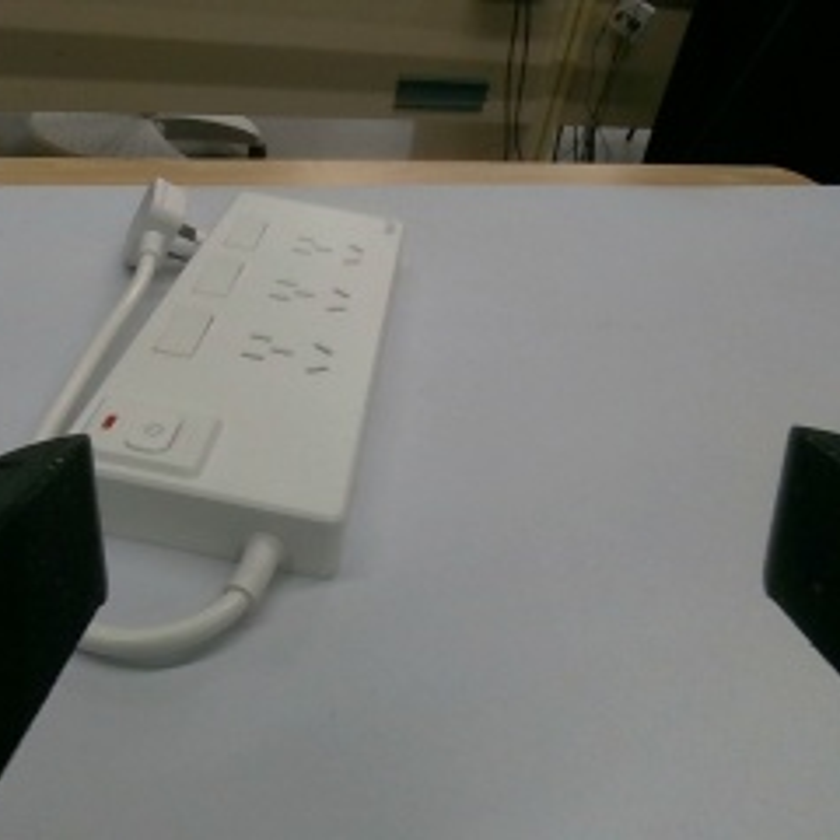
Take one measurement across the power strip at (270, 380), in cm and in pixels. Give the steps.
Physical size ≈ 8.4 cm
Edge pixels: (126, 352), (366, 400)
Size in the image = √((366 - 126)² + (400 - 352)²) = 245 px
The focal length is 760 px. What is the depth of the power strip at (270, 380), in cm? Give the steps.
Distance from the camera = focal length · physical size / size in the image = 760 · 8.4 / 245 = 26.1 cm
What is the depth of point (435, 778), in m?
0.183
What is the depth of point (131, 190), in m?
0.419
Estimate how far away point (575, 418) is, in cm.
31.2
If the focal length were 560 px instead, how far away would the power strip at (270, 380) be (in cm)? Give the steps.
Distance from the camera = focal length · physical size / size in the image = 560 · 8.4 / 245 = 19.2 cm
